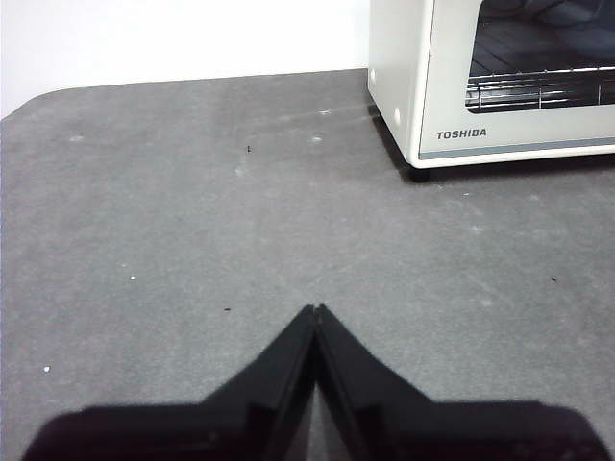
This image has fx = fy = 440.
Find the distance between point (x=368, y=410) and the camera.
About 0.062m
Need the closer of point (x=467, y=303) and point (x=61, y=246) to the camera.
Point (x=467, y=303)
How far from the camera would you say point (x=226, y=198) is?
About 0.397m
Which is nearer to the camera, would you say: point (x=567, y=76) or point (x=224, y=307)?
Point (x=224, y=307)
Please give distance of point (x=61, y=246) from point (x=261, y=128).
About 0.260m
